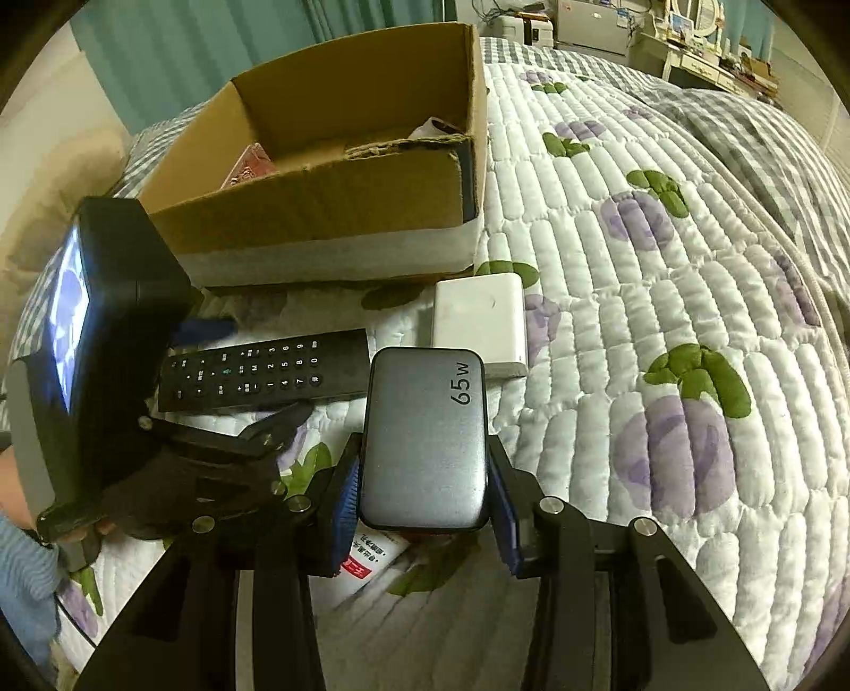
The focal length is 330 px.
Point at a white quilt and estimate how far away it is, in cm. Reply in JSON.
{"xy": [663, 318], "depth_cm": 12.1}
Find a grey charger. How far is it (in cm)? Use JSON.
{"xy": [425, 441], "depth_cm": 10.3}
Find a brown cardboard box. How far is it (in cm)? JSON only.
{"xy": [330, 196], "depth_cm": 12.6}
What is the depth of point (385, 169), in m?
0.11
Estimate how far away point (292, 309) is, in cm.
21.8
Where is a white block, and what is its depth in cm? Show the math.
Location: (481, 324)
Edges: (429, 334), (526, 328)
Apparent size = √((526 - 429)² + (334 - 328)²) = 97 px
True size ≈ 5.0 cm
Distance from the camera = focal length · true size / apparent size = 330 · 5.0 / 97 = 17.0 cm
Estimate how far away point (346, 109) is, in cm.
23.7
